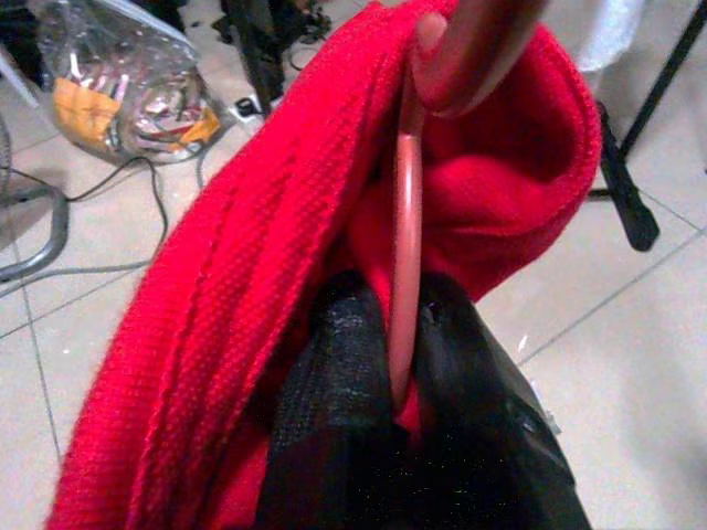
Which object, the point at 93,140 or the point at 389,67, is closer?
the point at 389,67

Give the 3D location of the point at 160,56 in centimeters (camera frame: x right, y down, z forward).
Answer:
(-43.4, -45.5, 96.9)

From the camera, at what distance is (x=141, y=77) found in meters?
0.971

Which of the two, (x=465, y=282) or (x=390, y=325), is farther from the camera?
(x=465, y=282)

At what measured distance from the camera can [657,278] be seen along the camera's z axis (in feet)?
2.607

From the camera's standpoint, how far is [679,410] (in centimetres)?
65.5

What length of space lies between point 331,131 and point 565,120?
3.8cm

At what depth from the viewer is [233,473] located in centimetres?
7.3

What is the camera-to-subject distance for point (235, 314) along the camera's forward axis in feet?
0.215

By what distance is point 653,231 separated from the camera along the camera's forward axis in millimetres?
809

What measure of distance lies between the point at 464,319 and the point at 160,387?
0.046 meters

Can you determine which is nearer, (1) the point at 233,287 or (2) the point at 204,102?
(1) the point at 233,287

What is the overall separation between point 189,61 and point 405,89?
1077 millimetres

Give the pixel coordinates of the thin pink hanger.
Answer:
(407, 254)

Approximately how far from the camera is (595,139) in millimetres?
73

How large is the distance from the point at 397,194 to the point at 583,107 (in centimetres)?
3.2

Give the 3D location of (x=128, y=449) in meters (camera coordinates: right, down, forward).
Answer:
(-0.032, 0.026, 0.062)

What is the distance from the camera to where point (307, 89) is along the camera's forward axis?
2.86 inches
